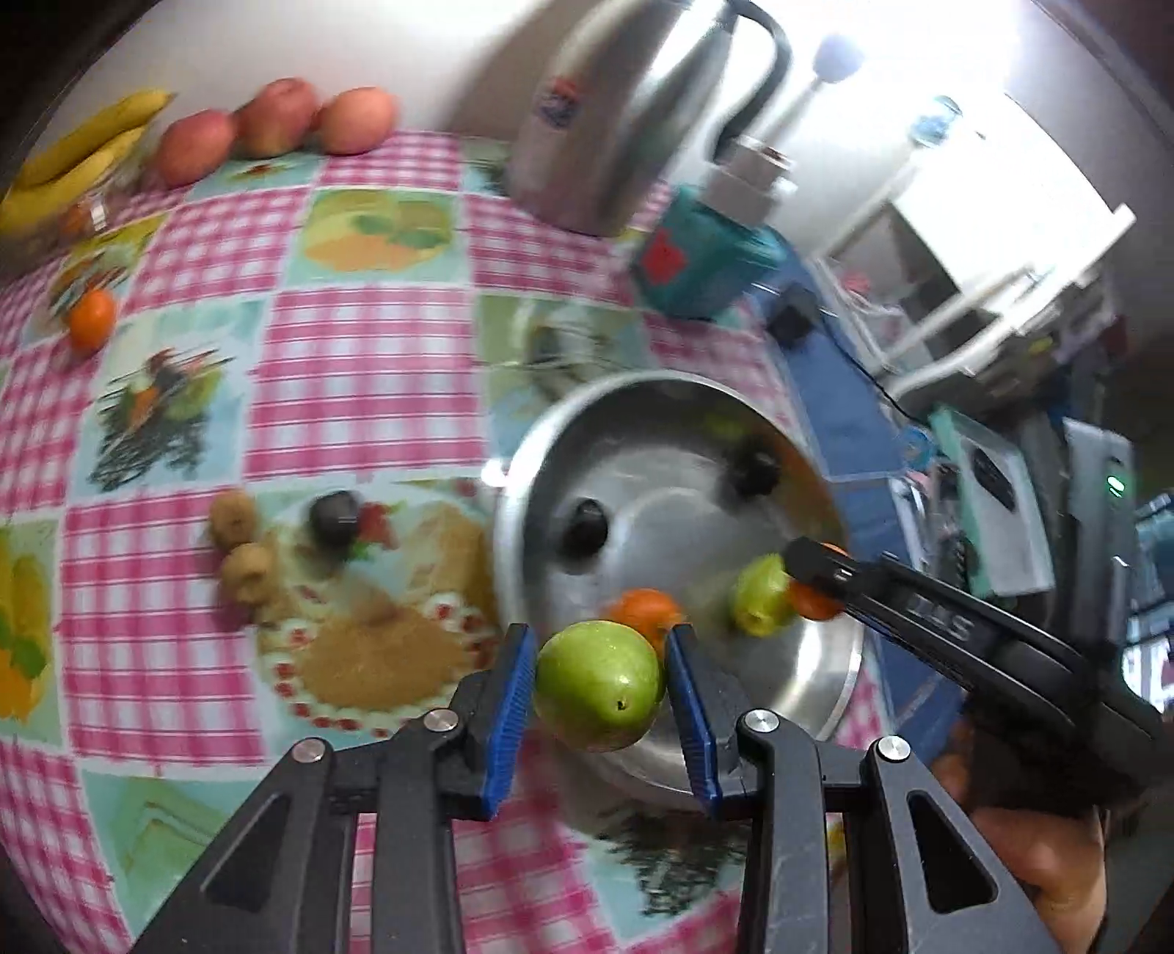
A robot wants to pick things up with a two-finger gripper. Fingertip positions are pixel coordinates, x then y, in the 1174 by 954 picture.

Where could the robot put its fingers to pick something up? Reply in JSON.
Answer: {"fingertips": [[292, 547], [385, 509]]}

